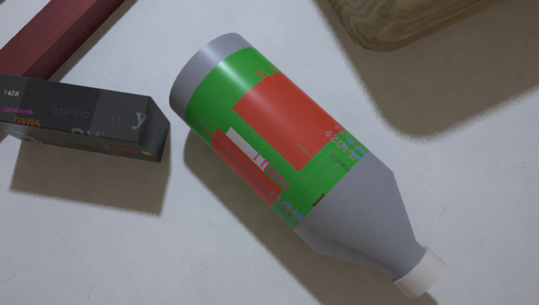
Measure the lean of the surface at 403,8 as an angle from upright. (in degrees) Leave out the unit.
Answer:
0
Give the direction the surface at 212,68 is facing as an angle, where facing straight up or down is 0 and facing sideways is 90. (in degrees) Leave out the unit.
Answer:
5
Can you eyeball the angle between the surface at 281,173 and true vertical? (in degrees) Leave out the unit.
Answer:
58
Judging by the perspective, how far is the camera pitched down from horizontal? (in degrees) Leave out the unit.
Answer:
75
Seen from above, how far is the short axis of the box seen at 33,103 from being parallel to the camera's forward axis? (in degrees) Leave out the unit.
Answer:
10
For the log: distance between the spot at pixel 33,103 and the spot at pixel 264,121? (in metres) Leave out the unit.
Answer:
0.147
